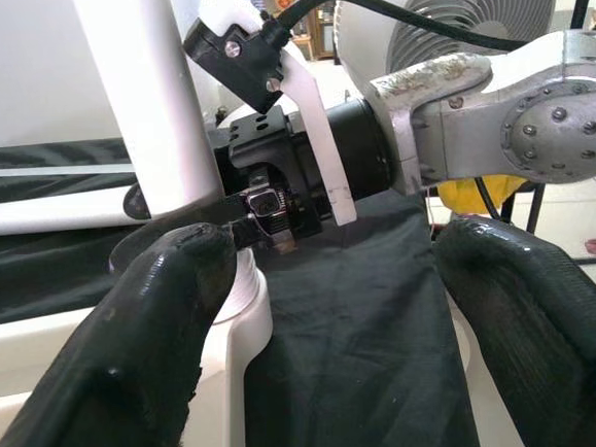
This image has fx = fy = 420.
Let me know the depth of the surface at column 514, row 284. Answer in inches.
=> 2.8 inches.
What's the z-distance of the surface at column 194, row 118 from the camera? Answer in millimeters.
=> 197 millimeters.
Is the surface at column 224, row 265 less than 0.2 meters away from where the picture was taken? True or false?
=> True.
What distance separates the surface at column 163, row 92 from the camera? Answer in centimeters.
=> 18.7 centimeters.
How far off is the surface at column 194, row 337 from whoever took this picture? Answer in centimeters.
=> 7.7 centimeters.
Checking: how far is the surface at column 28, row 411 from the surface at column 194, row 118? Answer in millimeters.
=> 157 millimeters.
